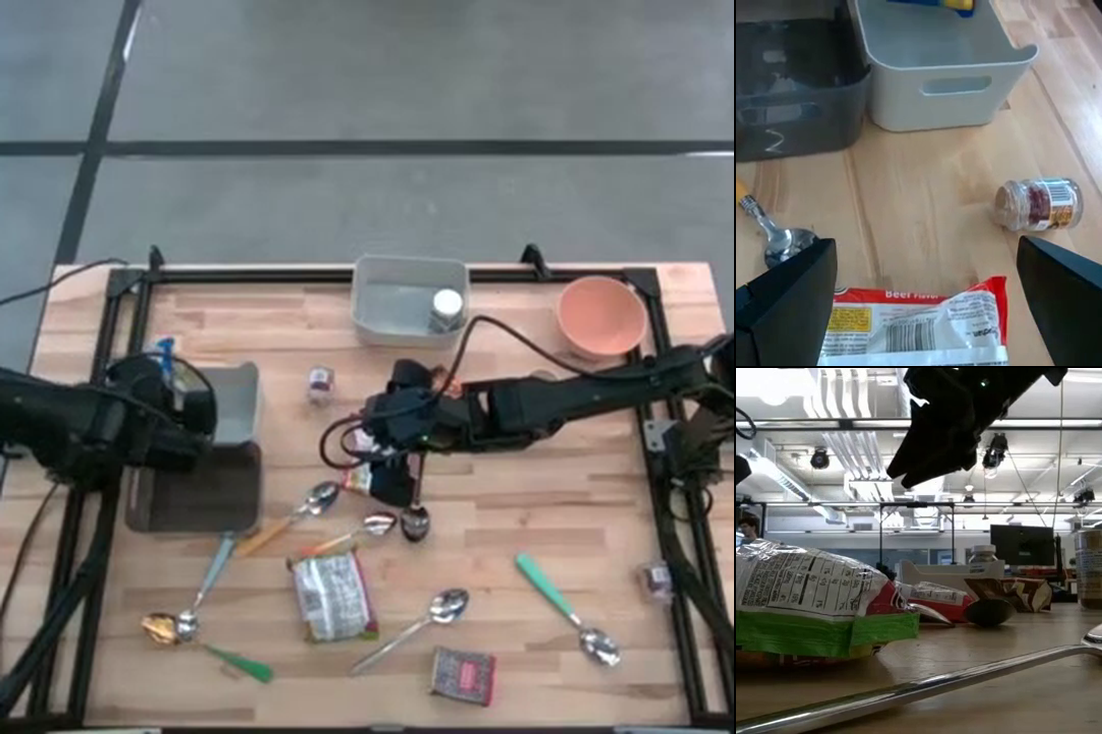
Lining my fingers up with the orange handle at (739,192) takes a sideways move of 13.7 centimeters left.
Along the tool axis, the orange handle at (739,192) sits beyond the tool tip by 16.5 centimeters.
